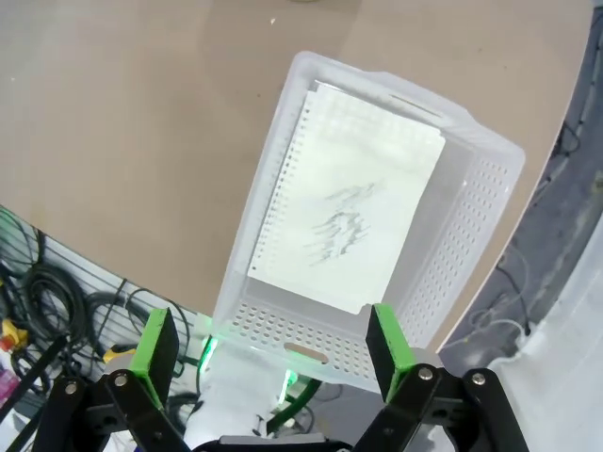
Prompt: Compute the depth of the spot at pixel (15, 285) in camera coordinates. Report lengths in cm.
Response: Maybe 62.5 centimetres.

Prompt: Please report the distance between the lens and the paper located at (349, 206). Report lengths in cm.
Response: 35.6 centimetres from the camera.

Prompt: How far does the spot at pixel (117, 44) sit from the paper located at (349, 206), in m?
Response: It's about 0.332 metres.

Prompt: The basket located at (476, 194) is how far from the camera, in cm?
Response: 30.9 centimetres, roughly.

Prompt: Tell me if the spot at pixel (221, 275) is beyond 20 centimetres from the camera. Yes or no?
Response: yes

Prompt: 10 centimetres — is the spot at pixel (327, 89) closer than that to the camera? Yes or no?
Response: no

